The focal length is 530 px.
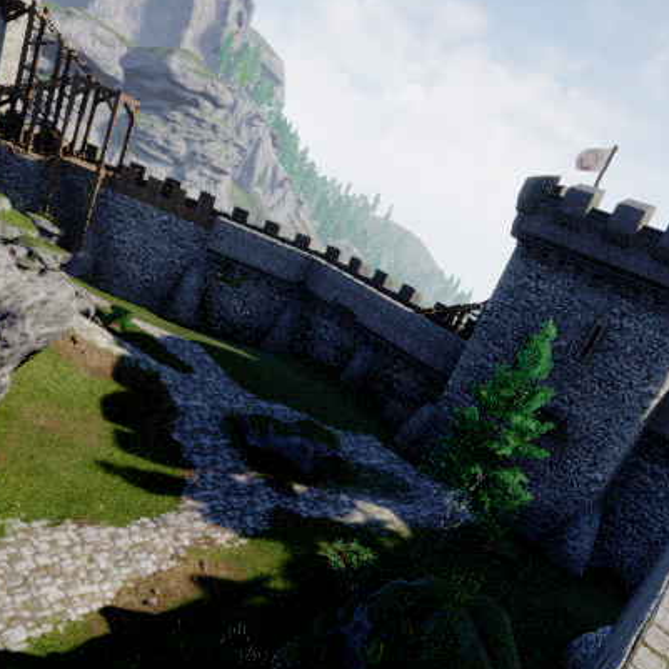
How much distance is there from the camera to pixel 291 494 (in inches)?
871

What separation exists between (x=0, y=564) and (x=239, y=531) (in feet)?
23.9

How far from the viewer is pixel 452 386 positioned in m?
31.1

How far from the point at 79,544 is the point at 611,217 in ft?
84.3

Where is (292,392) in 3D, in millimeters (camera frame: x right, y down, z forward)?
(-2499, 3710, 32791)

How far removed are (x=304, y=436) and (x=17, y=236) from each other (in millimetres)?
16471

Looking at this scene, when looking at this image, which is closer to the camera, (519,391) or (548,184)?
(519,391)

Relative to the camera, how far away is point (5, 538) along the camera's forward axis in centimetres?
1482

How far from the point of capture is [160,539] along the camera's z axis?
17.0 meters

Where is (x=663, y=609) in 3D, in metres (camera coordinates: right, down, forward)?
(2.64, 2.21, 4.05)

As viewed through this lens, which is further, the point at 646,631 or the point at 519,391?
the point at 519,391

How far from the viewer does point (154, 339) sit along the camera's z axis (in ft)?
105

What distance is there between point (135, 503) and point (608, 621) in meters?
21.3

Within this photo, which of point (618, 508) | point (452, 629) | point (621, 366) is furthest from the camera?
point (618, 508)

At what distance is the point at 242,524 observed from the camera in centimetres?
1924

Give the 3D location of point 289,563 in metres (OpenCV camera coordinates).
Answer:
(-1.55, 8.07, 18.31)

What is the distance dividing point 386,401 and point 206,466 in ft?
61.9

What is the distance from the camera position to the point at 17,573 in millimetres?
13924

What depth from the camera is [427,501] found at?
26603mm

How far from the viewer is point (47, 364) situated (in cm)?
2152

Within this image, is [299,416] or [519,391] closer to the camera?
[519,391]

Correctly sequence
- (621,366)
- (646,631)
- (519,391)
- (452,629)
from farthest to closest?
(621,366), (519,391), (452,629), (646,631)

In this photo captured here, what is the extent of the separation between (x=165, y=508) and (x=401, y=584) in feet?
28.2
